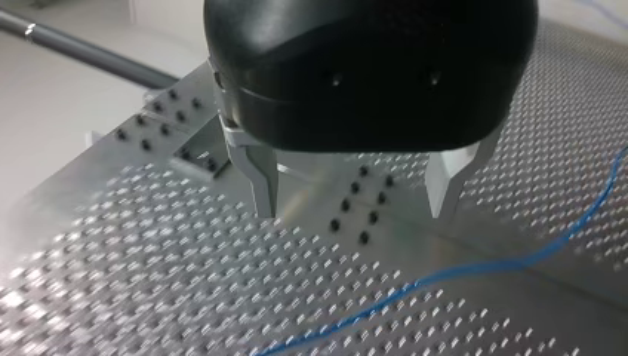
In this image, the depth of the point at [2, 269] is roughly 34.0 cm.
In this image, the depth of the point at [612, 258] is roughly 46.6 cm.
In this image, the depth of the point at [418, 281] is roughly 40.0 cm.
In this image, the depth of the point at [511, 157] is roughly 56.2 cm.
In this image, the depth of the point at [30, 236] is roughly 36.4 cm.
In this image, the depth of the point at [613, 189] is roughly 55.3 cm.
